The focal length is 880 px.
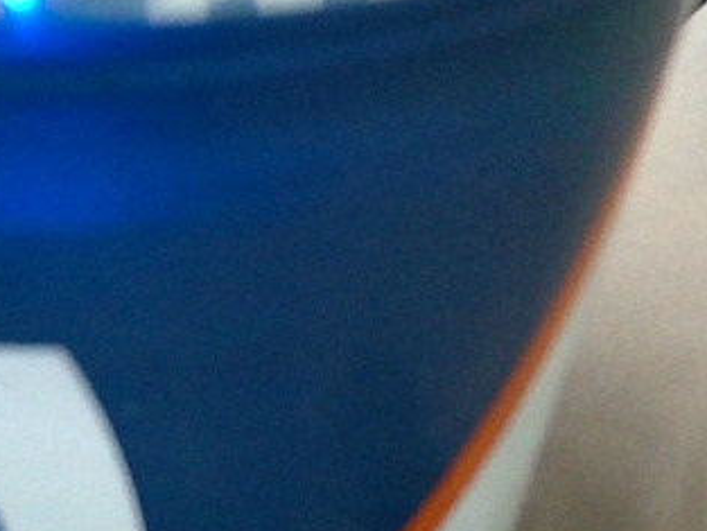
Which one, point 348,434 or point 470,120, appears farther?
point 470,120

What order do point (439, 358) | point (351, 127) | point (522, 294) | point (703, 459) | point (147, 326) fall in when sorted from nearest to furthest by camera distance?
point (147, 326), point (351, 127), point (439, 358), point (522, 294), point (703, 459)

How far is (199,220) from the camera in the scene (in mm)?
63

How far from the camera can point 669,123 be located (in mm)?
424

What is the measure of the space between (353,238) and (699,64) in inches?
17.47

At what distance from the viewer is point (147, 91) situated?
2.82 inches

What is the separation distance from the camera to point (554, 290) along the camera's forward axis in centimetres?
17.3

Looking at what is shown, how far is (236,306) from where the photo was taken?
0.060m

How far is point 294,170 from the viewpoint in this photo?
75mm

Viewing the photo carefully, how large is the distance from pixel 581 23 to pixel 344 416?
0.547ft

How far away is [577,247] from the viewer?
19.3cm

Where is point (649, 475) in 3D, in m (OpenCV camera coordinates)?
(0.087, 0.063, 0.267)

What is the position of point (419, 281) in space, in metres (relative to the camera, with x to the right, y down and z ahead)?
(0.006, 0.002, 0.090)

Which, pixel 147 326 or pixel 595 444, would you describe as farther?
pixel 595 444

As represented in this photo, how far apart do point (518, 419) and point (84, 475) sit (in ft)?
0.358

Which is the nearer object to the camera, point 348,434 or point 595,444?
point 348,434

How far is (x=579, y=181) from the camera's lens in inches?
7.57

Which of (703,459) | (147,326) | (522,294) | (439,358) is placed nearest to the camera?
(147,326)

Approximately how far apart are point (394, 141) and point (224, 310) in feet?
0.167

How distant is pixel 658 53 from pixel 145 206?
0.261 metres

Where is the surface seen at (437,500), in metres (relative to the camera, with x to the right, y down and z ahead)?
(0.011, 0.033, 0.122)

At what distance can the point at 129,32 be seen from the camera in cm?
7.7
